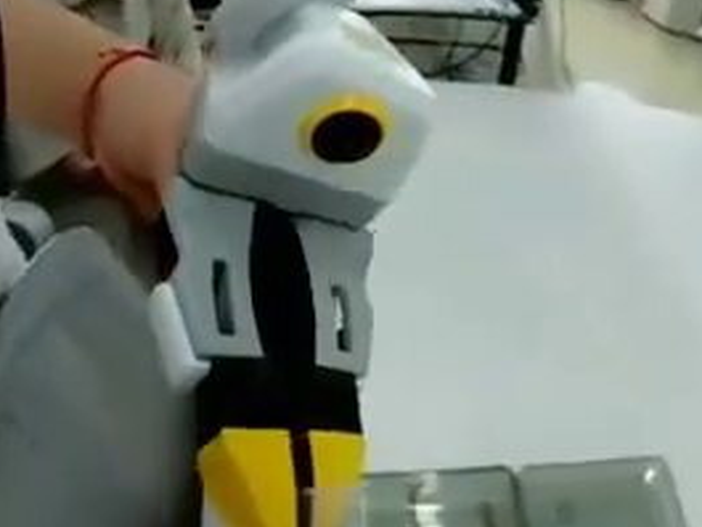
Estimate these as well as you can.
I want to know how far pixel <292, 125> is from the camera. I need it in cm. 16.2 cm.
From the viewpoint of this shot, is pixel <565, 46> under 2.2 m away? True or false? False.
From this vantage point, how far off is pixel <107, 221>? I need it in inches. 35.6 in.
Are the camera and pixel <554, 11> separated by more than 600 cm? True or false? False.
